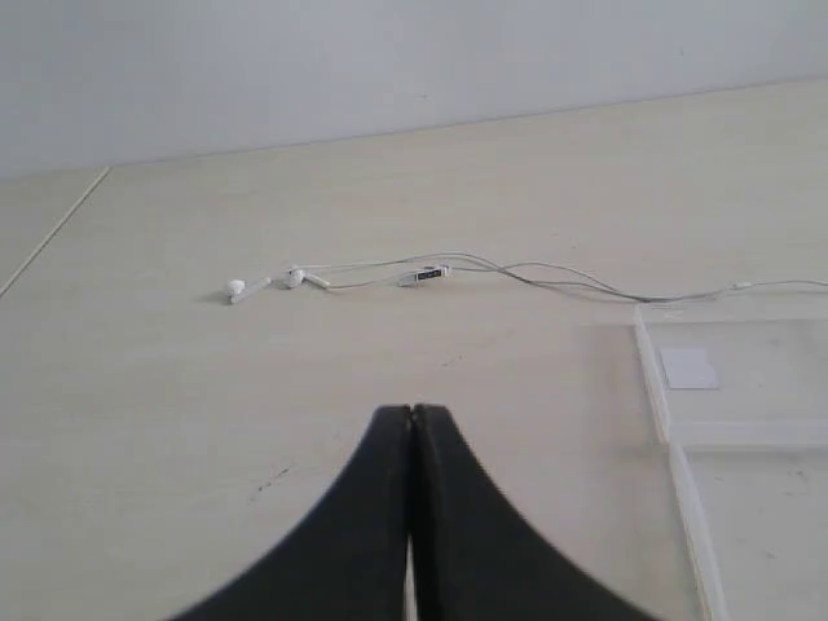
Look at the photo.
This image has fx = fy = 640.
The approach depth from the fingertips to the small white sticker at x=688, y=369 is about 8.3 in.
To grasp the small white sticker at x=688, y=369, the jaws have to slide right.
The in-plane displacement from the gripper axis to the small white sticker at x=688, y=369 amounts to 5.9 in to the right and 3.8 in down.
